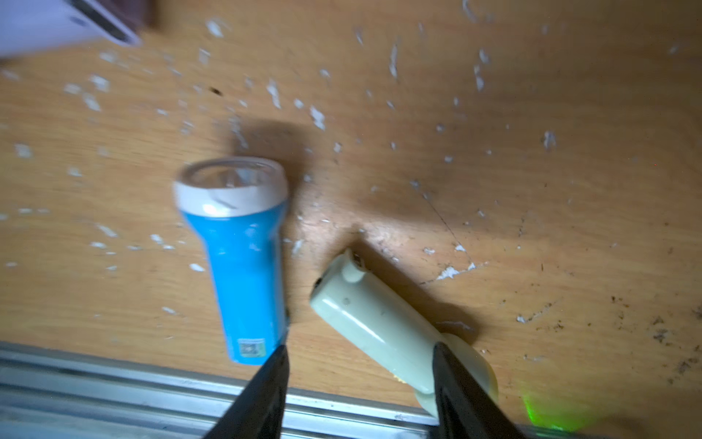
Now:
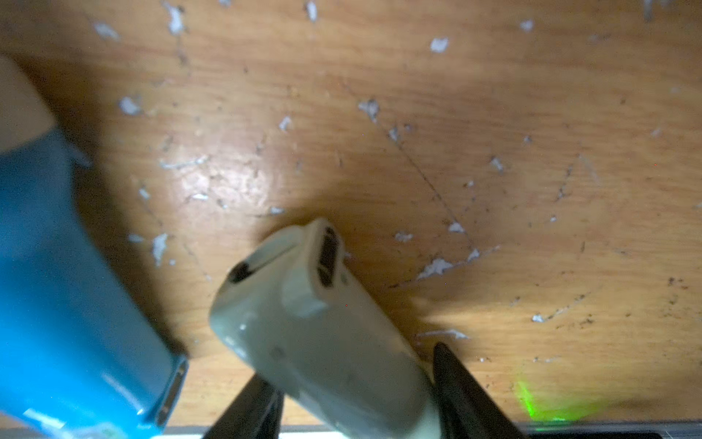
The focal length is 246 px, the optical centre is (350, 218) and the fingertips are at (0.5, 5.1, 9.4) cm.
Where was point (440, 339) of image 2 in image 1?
[452, 329]
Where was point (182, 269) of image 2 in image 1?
[305, 260]
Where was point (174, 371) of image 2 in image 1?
[285, 326]
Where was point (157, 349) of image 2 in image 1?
[283, 307]
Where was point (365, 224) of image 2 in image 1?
[407, 241]
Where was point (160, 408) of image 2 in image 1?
[281, 342]
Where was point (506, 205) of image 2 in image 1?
[489, 237]
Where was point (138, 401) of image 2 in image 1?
[275, 332]
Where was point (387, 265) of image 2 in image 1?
[419, 268]
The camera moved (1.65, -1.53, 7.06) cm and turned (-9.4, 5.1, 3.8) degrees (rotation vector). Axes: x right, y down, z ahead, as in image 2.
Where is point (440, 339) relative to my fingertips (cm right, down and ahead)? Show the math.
Match in image 1: (452, 329)
Lens distortion: small
Corrected for the turn = (452, 329) rotated by (9.4, -5.1, -3.8) degrees = (428, 275)
Disparity in y = 275 - 339 = -64 px
Pixels from centre = 275 - 218 = 57 px
Depth = (focal length * move down - pixels from centre * move ahead) / disparity = (246 * (-1.53) - 57 * 7.06) / (-64) = (-376.38 - 402.42) / (-64) = -778.8 / (-64) = 12.2 cm
Right of the camera ~ 4.5 cm
Down from the camera ~ 5.6 cm
From the fingertips = (right, down, depth) - fingertips = (4.5, 5.6, 12.2) - (0.5, 5.1, 9.4) = (4.0, 0.5, 2.8) cm
Between the fingers? no
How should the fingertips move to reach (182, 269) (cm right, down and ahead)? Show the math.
Match in image 1: (305, 260)
Lens distortion: small
Corrected for the turn = (305, 260) rotated by (9.4, -5.1, -3.8) degrees = (284, 223)
Disparity in x = 284 - 182 = 102 px
Pixels from centre = 284 - 350 = -66 px
Depth = (focal length * move right - pixels from centre * move ahead) / disparity = (246 * 1.65 - (-66) * 7.06) / 102 = (405.9 - (-465.96)) / 102 = 871.86 / 102 = 8.5 cm
Right of the camera ~ -5.9 cm
Down from the camera ~ 1.6 cm
From the fingertips = (right, down, depth) - fingertips = (-5.9, 1.6, 8.5) - (0.5, 5.1, 9.4) = (-6.4, -3.5, -0.9) cm
Between the fingers? no
